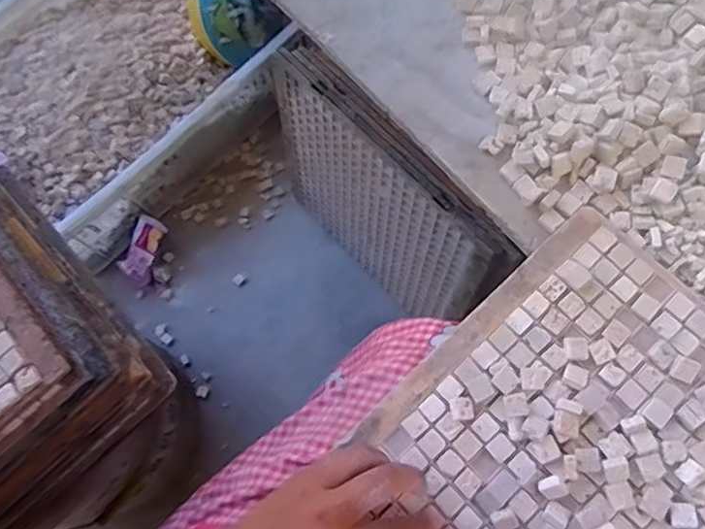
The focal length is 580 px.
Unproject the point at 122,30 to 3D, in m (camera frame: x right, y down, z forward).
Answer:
(-0.396, -0.406, 1.039)

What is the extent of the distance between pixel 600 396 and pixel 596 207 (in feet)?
0.481

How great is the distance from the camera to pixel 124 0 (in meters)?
1.122

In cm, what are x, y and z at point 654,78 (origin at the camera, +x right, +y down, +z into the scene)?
(23.3, -14.4, 43.1)

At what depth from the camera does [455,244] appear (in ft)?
2.159

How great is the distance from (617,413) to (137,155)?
85.7 centimetres

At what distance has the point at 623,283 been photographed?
16.01 inches

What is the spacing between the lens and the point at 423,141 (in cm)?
48.6

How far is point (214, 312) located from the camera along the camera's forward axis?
3.286 ft

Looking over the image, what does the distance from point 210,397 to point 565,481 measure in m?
0.681

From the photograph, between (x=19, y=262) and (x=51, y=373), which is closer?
(x=51, y=373)

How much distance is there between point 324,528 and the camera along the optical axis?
337 mm

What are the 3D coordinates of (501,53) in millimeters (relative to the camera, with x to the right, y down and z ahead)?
(129, -182, 493)

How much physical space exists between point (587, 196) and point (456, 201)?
203mm

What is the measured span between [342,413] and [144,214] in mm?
714

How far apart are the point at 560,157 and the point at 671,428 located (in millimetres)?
210

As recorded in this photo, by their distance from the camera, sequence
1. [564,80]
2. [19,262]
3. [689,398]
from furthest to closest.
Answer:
[19,262], [564,80], [689,398]

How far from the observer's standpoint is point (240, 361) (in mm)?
971

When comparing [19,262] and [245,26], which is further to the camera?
[245,26]

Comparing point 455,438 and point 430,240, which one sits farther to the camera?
point 430,240

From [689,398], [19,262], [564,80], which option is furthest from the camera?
[19,262]

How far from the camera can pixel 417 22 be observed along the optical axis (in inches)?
20.43

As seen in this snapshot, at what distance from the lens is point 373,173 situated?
2.350 feet
